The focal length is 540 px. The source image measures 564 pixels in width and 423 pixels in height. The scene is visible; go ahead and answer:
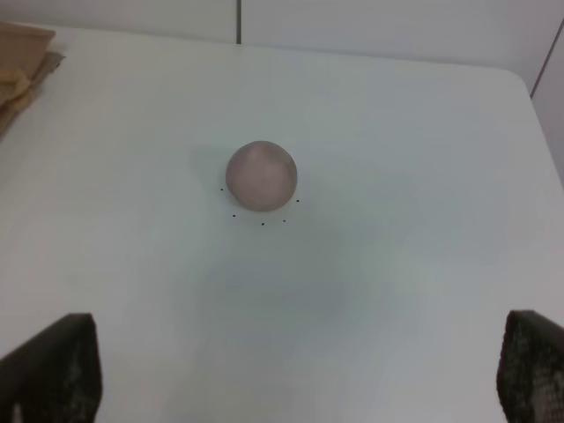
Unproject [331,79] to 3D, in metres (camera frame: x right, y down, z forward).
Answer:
(0.060, -0.168, 0.680)

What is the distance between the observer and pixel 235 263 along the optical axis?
1.562 ft

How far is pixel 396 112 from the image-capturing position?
63.8 cm

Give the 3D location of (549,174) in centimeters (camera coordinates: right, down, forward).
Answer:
(28.3, -4.1, 57.9)

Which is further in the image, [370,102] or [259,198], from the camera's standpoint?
[370,102]

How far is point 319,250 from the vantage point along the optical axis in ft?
1.607

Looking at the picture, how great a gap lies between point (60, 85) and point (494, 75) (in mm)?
544

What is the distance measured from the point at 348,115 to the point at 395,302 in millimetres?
259

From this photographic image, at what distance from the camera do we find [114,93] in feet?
2.081

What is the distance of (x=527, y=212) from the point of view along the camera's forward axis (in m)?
0.537

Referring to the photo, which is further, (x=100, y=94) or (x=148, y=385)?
(x=100, y=94)

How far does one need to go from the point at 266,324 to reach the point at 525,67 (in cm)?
53.4

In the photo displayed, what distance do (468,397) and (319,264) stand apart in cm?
15.8

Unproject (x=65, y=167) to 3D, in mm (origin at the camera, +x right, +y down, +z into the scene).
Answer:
(-220, -45, 547)

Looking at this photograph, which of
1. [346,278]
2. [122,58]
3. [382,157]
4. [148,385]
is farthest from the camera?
[122,58]

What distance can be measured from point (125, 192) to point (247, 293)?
0.168m

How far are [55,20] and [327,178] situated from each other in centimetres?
46.4

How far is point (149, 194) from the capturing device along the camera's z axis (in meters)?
0.527

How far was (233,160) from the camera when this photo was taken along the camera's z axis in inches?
19.52

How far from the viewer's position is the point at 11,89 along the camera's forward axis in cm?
58.2

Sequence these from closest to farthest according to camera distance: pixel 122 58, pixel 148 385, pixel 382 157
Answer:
pixel 148 385 → pixel 382 157 → pixel 122 58

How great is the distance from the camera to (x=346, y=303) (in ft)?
1.486

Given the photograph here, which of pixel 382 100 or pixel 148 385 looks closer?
pixel 148 385
